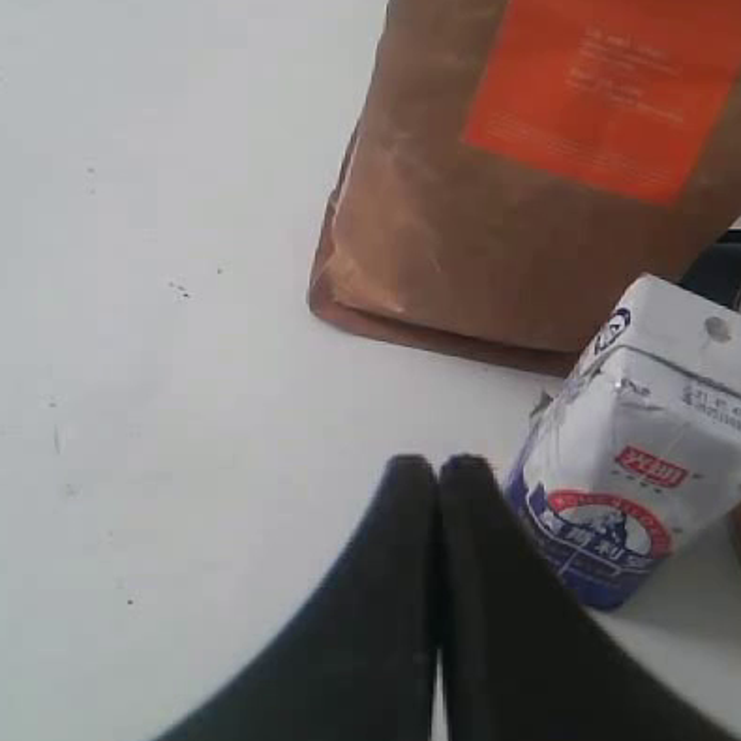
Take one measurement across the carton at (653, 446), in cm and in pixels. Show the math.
Real size ≈ 5.2 cm
Edges: (564, 379), (734, 506)
Size in pixels = √((734 − 564)² + (506 − 379)²) = 212 px
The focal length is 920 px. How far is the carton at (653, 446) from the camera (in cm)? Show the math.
Depth = focal length × real size ÷ size in pixels = 920 × 5.2 ÷ 212 = 22.6 cm
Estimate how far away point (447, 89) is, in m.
0.254
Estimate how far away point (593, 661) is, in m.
0.073
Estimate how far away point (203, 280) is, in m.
0.326
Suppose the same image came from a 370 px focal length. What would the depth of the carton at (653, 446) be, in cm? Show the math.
Depth = focal length × real size ÷ size in pixels = 370 × 5.2 ÷ 212 = 9.1 cm
